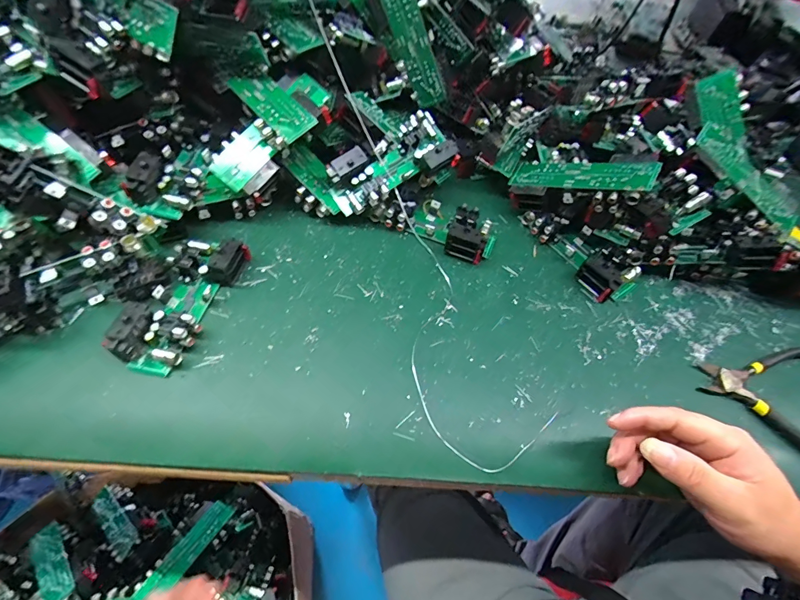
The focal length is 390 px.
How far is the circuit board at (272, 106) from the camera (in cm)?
38.2
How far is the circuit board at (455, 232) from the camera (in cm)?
43.2
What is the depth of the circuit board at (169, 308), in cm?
35.4
